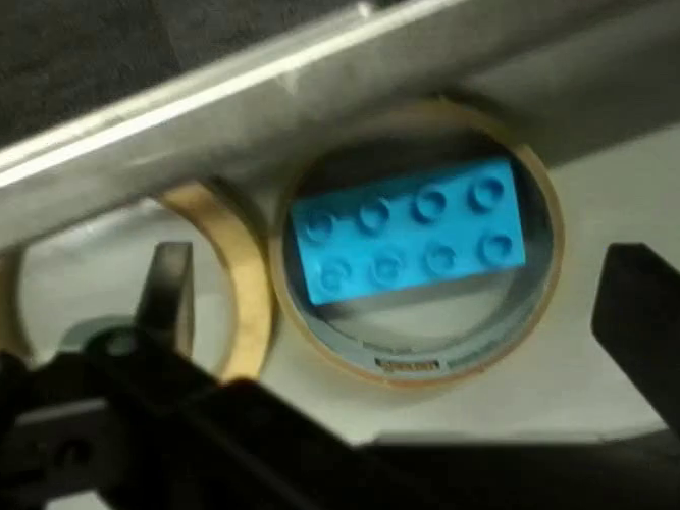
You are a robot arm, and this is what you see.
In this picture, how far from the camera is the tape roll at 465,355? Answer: roughly 22.9 centimeters
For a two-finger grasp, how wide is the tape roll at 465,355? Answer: roughly 8.5 centimeters
